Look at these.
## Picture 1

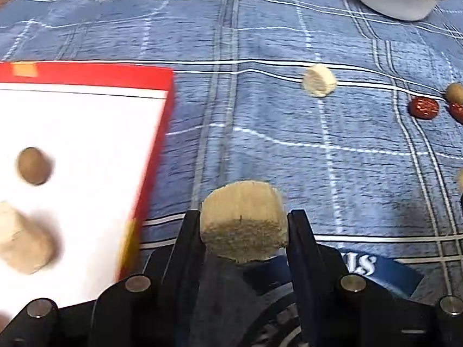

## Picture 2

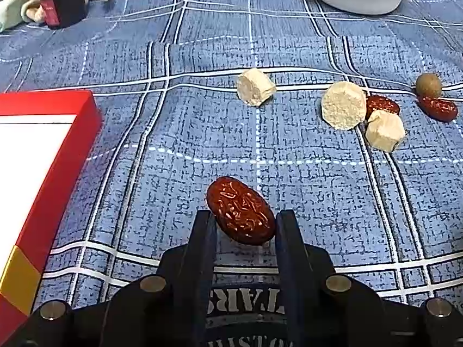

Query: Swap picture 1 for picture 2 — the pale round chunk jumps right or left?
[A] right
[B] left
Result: [A]
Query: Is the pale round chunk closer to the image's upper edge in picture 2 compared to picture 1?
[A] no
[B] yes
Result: [B]
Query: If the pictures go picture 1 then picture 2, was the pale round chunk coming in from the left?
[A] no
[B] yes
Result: [B]
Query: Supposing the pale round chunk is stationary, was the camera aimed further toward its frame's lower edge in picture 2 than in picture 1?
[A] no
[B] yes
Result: [B]
